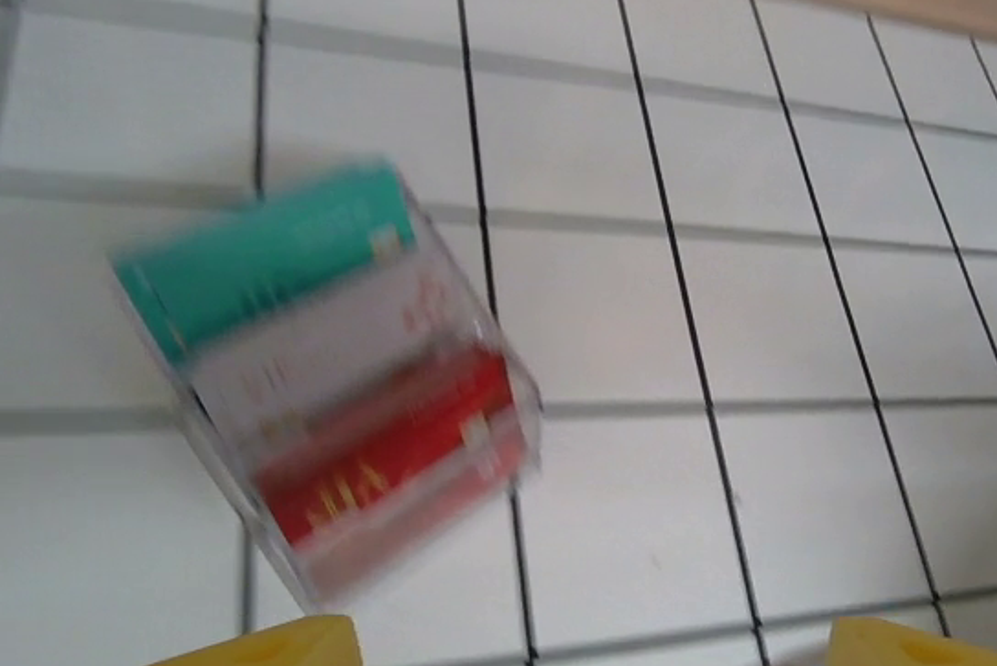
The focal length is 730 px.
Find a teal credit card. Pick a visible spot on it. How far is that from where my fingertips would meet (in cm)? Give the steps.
Where the fingertips would meet: at (593, 650), depth ~ 9.4 cm
Teal credit card: at (202, 281), depth ~ 22.2 cm
Ahead = object depth - fingertip depth = 22.2 - 9.4 = 12.8 cm
Right of the fingertips ~ -11.9 cm
Down from the fingertips ~ -6.6 cm
Straight-line distance = sqrt(ahead**2 + right**2 + down**2) = sqrt(12.8**2 + (-11.9)**2 + (-6.6)**2) = 18.7 cm
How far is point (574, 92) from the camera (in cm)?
39.6
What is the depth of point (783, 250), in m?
0.399
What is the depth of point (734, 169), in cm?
41.2
